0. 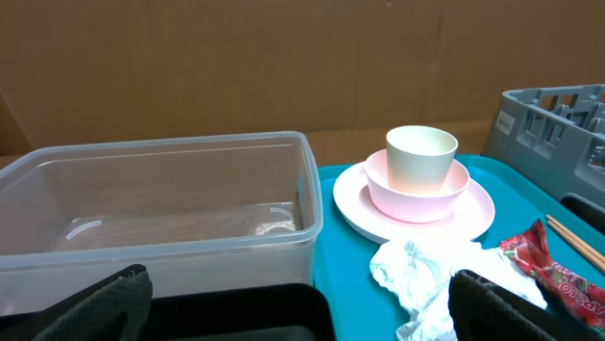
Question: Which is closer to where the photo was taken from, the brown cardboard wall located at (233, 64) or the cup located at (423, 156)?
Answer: the cup

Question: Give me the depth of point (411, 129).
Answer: 37.4 cm

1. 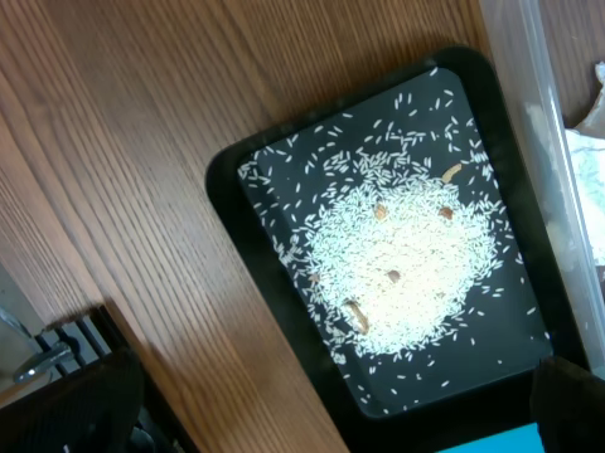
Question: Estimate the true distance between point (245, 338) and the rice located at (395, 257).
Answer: 14.4 cm

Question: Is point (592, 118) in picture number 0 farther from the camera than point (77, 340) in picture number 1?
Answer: yes

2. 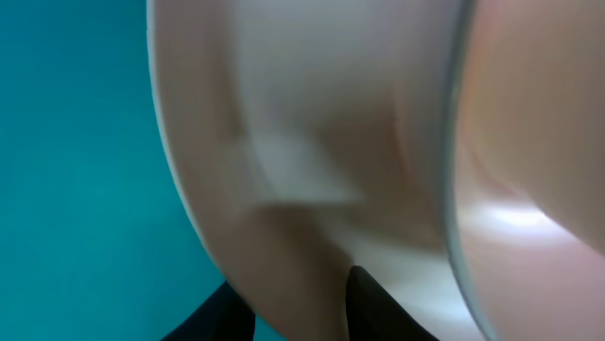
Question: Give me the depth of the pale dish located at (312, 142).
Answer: 8.8 cm

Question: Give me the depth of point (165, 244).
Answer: 9.5 cm

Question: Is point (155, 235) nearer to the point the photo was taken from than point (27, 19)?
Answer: no

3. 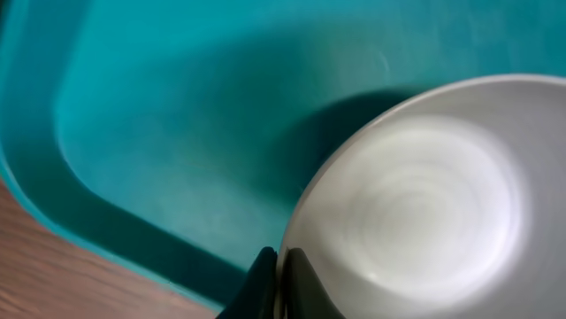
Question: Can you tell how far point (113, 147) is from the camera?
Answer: 12.1 cm

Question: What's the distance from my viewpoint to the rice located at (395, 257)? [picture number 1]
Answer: 30.1 cm

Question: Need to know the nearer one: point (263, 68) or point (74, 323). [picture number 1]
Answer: point (263, 68)

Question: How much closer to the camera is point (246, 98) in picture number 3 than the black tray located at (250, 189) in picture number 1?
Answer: 18.8 cm

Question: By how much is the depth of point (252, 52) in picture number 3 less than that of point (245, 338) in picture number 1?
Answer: 23.6 cm

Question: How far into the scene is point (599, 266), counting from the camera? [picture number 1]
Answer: 27.8 cm

